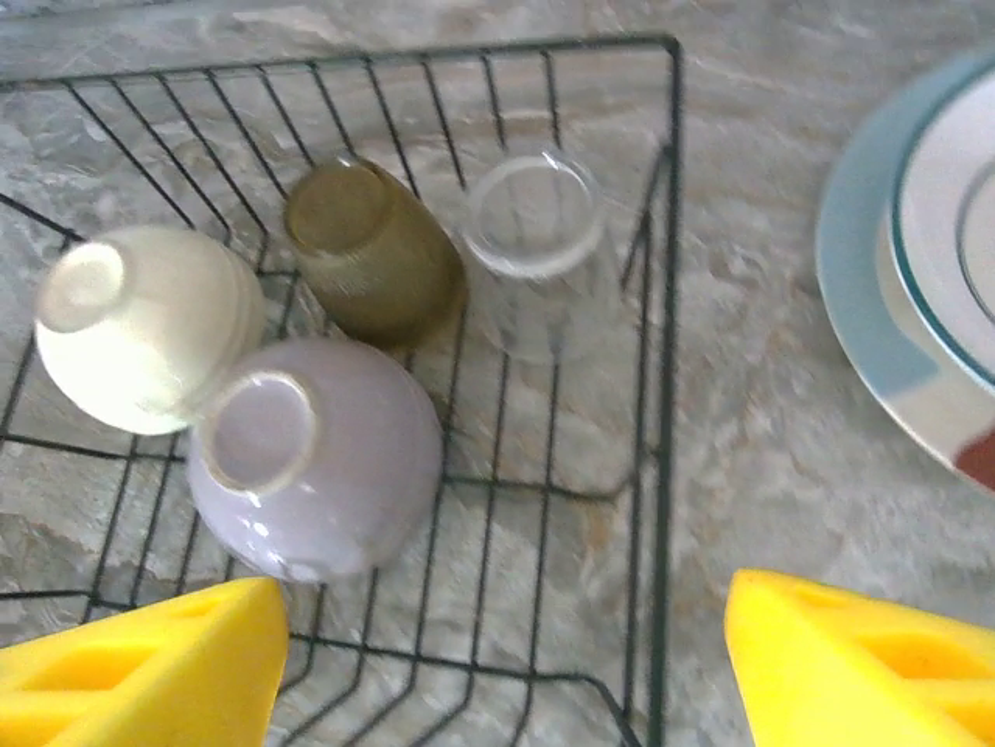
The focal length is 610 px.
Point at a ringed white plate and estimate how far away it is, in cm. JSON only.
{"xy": [944, 182], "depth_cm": 27.8}
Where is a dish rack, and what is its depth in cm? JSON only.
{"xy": [254, 112], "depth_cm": 41.8}
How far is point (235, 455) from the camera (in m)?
0.238
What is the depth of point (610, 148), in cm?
35.3
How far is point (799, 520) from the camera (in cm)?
27.4
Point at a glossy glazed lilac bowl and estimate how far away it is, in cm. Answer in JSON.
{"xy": [316, 459], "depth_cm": 23.4}
